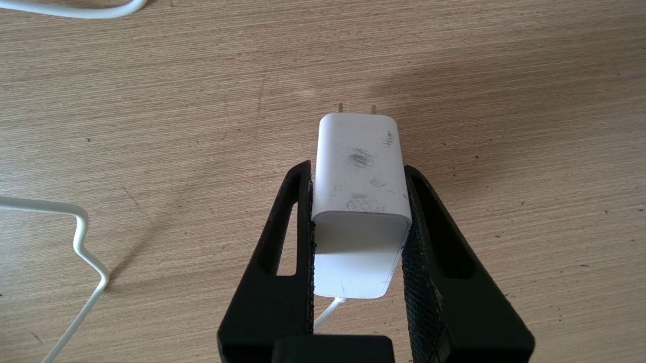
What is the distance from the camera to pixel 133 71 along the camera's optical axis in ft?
0.431

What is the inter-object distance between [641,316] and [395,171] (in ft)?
0.773

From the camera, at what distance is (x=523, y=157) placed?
6.47 inches

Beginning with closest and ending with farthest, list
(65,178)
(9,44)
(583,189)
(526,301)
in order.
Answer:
(9,44), (65,178), (583,189), (526,301)

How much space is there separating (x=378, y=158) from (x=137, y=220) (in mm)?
117

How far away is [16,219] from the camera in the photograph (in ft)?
0.499

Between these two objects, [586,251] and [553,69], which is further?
[586,251]

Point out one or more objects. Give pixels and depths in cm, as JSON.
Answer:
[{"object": "adapter", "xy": [358, 163], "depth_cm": 11.3}]

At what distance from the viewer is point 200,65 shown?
5.23 inches

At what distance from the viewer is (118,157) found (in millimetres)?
144

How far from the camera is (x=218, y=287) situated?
0.590 feet

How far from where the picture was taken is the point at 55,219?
6.09 inches

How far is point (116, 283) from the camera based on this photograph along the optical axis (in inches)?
6.80

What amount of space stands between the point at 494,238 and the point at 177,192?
0.163 metres

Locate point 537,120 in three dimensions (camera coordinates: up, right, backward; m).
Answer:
(0.028, 0.099, -0.157)

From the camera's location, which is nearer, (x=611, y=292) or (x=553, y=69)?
(x=553, y=69)

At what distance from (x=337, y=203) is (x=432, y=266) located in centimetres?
3.3

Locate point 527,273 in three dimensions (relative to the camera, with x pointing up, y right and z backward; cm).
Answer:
(-5.4, 12.1, -19.8)
